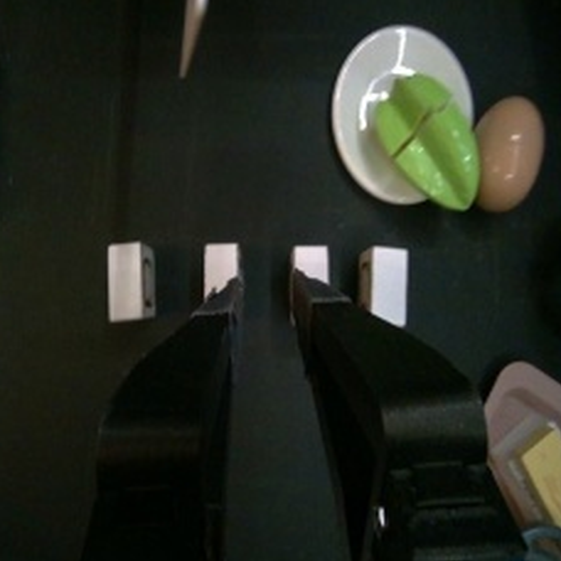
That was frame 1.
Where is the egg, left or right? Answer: right
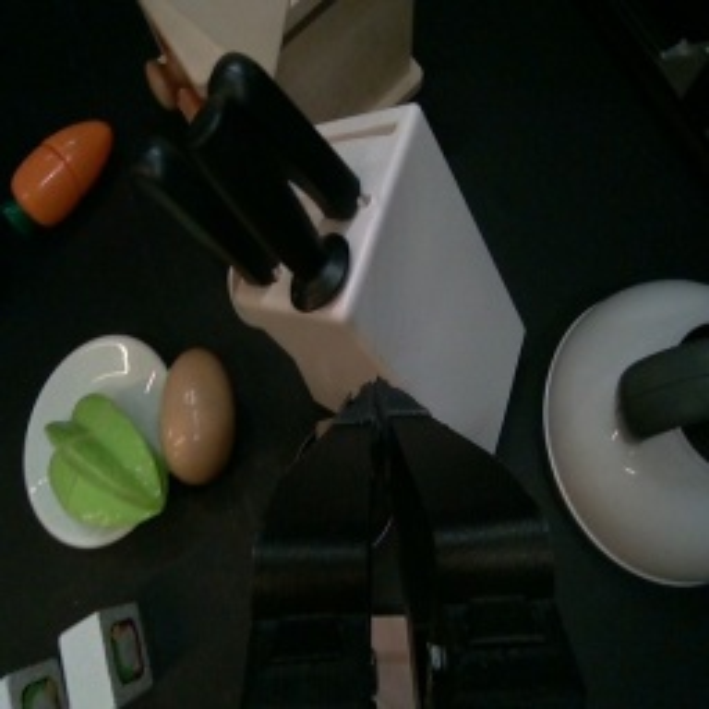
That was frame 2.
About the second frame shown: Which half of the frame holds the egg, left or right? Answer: left
